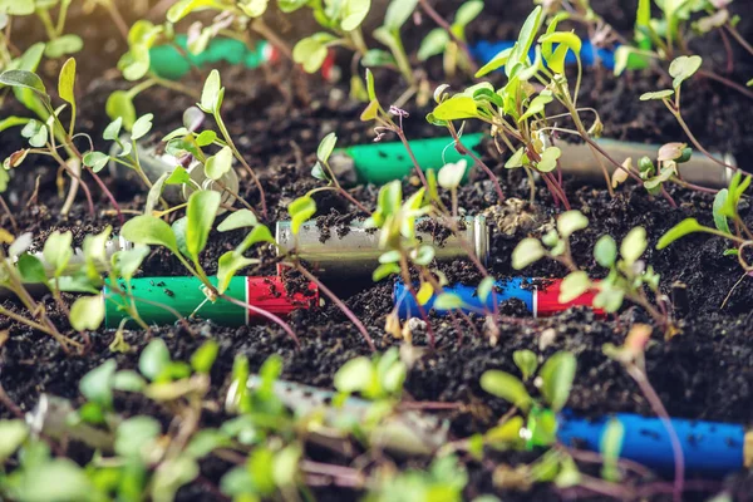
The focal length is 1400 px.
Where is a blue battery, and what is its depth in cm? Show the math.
Location: (658, 444)
Edge pixels: (560, 429), (743, 454)
Size in pixels = sqrt((743 - 560)^2 + (454 - 429)^2) = 185 px
Real size: about 3.8 cm
Distance from the camera = focal length * real size / size in pixels = 1400 * 3.8 / 185 = 28.8 cm
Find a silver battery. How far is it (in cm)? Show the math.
Location: (367, 246)
Edge pixels: (279, 249), (487, 241)
Size in pixels = sqrt((487 - 279)^2 + (249 - 241)^2) = 208 px
Real size: about 5.0 cm
Distance from the camera = focal length * real size / size in pixels = 1400 * 5.0 / 208 = 33.7 cm
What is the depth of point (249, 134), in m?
0.393
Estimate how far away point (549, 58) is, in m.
0.318
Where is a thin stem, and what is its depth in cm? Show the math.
Location: (339, 304)
Edge pixels: (296, 260), (375, 350)
Size in pixels = sqrt((375 - 296)^2 + (350 - 260)^2) = 120 px
Real size: about 2.7 cm
Distance from the camera = focal length * real size / size in pixels = 1400 * 2.7 / 120 = 31.5 cm
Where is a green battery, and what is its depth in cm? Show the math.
Location: (198, 301)
Edge pixels: (106, 304), (316, 296)
Size in pixels = sqrt((316 - 106)^2 + (304 - 296)^2) = 210 px
Real size: about 5.0 cm
Distance from the camera = focal length * real size / size in pixels = 1400 * 5.0 / 210 = 33.3 cm
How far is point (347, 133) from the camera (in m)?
0.392
